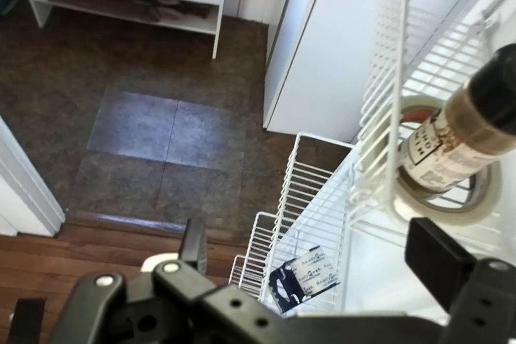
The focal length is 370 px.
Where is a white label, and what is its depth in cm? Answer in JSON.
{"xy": [440, 162], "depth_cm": 21.5}
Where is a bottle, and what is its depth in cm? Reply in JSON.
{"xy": [503, 106], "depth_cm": 17.4}
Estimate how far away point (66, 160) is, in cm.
133.4
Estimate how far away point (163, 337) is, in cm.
11.5
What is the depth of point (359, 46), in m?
1.10
